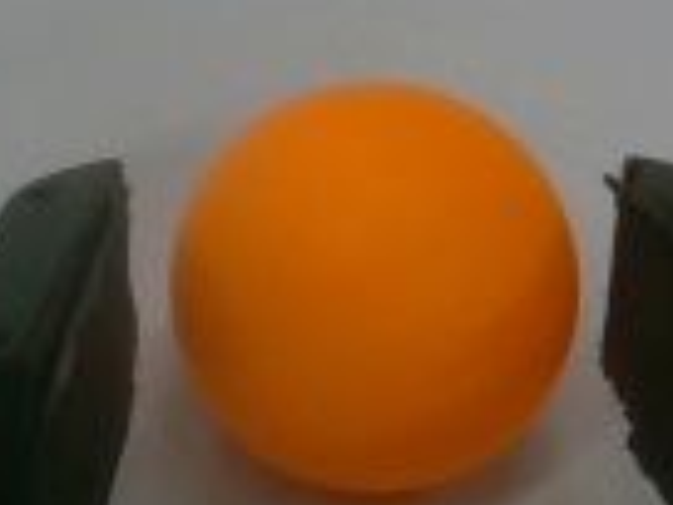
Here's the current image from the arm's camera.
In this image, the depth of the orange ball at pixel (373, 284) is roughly 9.3 cm.
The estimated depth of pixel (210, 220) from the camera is 8.5 cm.
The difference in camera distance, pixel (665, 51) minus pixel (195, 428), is 3.2 cm.
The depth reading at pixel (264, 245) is 9.5 cm.
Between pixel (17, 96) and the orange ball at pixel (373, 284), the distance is 6.4 cm.
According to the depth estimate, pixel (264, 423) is 9.9 cm from the camera.
